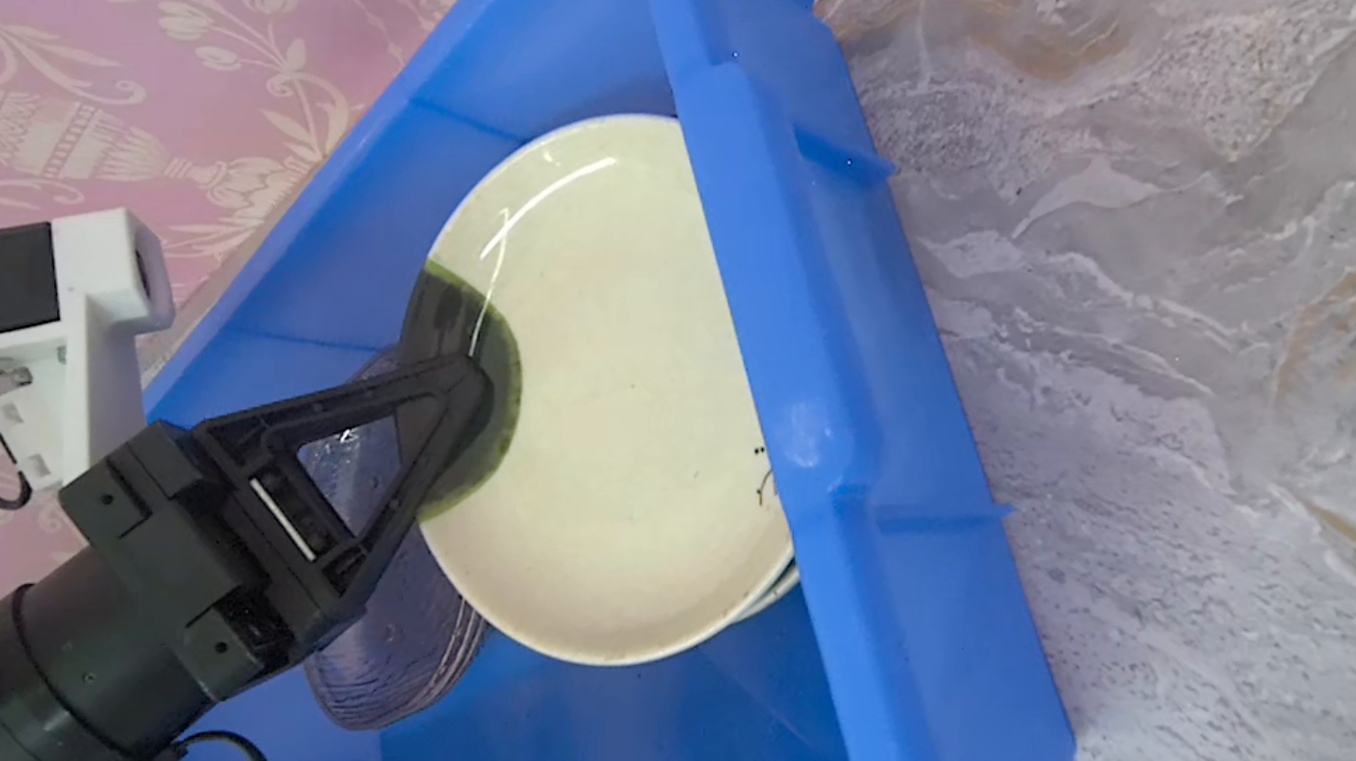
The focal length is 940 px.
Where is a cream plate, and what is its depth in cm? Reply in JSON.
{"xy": [635, 427], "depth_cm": 30.0}
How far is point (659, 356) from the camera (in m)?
0.30
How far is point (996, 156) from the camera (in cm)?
26.3
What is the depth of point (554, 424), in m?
0.31
